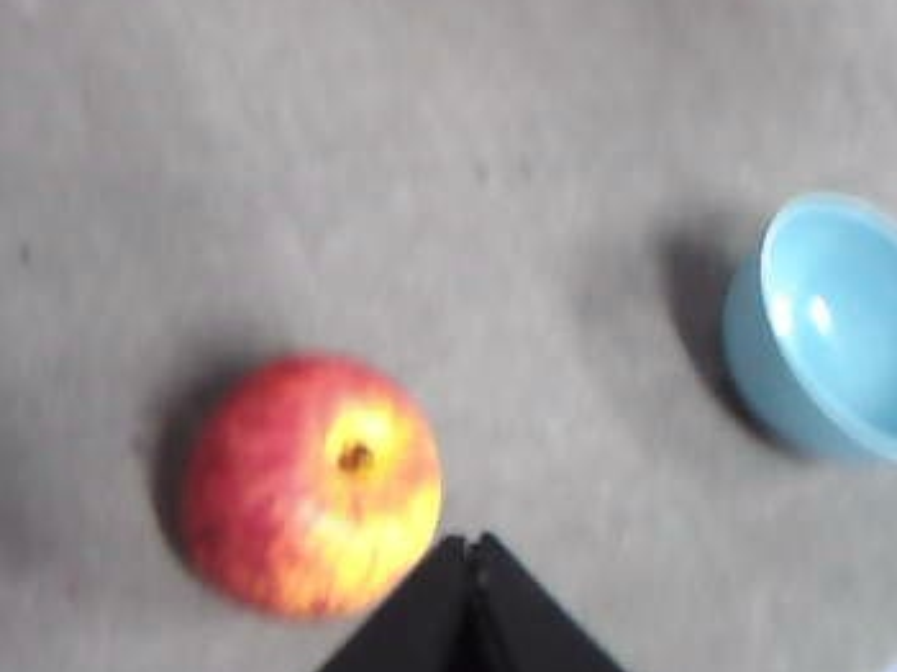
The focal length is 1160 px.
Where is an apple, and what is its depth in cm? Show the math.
Position in the image: (308, 486)
Endpoints: (237, 602), (386, 378)
Size in pixels = √((386 − 237)² + (602 − 378)²) = 269 px
Real size ≈ 8.2 cm
Depth = focal length × real size / size in pixels = 1160 × 8.2 / 269 = 35.4 cm
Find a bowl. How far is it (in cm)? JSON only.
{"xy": [859, 329], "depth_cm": 53.2}
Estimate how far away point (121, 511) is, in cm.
35.7
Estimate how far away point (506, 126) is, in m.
0.514
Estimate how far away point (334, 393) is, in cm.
35.7
